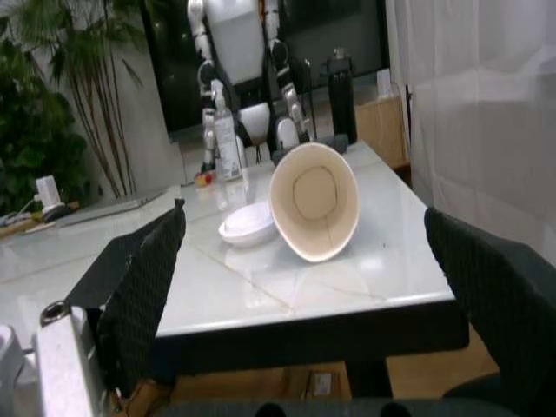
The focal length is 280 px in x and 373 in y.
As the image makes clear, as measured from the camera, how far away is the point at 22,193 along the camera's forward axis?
8.159ft

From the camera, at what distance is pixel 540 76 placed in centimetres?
91.2

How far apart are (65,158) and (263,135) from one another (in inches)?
98.10

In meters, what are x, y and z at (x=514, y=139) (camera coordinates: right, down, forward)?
(0.933, -0.214, 1.061)

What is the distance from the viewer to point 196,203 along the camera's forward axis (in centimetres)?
65.7

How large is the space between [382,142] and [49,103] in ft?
9.438

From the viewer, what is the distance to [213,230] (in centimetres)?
45.0

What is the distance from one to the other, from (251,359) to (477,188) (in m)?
1.517

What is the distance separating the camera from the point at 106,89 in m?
2.650

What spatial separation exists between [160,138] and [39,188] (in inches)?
46.63

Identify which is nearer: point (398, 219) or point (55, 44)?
point (398, 219)

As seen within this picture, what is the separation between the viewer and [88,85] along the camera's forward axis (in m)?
2.523

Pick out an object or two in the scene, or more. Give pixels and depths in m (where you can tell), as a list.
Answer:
- lid [248, 224]: 0.369 m
- cup [314, 201]

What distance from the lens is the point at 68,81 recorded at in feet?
8.653

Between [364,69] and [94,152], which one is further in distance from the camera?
[94,152]

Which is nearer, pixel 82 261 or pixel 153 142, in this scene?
pixel 82 261

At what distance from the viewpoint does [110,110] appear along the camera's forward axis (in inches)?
107.31

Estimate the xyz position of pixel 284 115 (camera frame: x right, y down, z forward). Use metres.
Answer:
(0.049, -0.310, 1.197)
